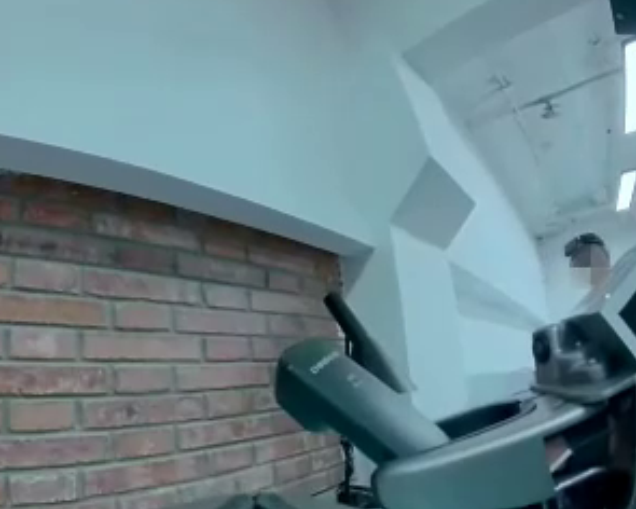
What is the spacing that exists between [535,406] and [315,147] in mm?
850

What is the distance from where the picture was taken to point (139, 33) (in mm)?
581

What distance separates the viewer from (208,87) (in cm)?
67.0

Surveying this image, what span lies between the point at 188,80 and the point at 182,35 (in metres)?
0.155

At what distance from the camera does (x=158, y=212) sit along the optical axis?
0.634 metres

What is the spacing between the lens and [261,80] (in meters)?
0.828

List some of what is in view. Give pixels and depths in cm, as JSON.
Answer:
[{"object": "handset", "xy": [350, 395], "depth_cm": 16.0}]

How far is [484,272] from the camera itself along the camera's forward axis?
179.9 centimetres

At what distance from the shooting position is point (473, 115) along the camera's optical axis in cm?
290.6

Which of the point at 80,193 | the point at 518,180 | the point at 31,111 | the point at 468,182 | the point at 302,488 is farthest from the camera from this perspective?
the point at 518,180

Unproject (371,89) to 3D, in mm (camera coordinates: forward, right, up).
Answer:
(1059, 184, 536)

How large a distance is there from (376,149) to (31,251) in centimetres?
92.0

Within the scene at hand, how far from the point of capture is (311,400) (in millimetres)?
160

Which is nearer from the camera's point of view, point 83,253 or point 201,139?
point 83,253

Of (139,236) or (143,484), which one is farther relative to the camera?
(139,236)

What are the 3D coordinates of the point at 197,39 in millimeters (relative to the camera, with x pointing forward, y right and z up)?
(705, -261, 528)

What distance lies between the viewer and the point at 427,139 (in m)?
0.940

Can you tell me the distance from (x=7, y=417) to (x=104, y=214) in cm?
40.2
